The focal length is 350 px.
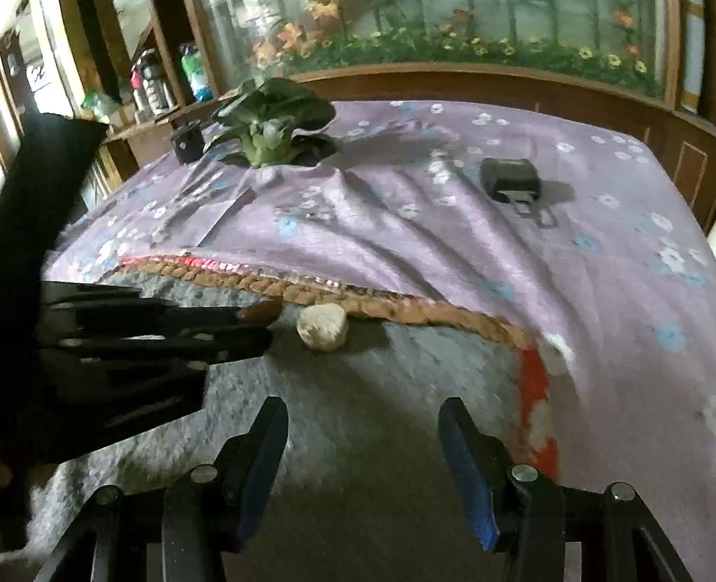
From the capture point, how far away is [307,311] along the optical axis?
0.185 m

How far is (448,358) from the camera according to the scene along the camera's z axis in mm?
162

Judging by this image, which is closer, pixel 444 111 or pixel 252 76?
pixel 444 111

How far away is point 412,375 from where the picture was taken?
163mm

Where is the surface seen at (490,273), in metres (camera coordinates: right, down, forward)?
(0.084, -0.012, 0.212)

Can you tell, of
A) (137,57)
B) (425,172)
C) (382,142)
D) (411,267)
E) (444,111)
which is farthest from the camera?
(137,57)

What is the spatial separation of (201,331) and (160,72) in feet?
6.378

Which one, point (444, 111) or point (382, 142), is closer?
point (382, 142)

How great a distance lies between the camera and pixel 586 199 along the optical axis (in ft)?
0.854

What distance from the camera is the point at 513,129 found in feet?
1.315

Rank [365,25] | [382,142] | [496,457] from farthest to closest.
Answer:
[365,25] → [382,142] → [496,457]

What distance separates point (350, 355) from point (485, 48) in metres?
1.185

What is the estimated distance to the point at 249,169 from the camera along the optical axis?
0.409 metres

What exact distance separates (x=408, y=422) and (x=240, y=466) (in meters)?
0.090

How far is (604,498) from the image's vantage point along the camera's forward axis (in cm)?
5.7

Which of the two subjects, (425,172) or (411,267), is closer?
(411,267)

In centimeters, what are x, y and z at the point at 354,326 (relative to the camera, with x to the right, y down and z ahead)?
(-0.2, 2.0, 19.1)

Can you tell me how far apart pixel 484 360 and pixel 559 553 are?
0.374 ft

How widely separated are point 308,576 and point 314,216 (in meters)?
0.257

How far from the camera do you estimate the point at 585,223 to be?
23.6cm

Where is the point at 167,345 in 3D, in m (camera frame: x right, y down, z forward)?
(-0.075, 0.020, 0.121)

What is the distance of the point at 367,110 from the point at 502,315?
0.462m

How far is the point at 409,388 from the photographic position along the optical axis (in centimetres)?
15.9
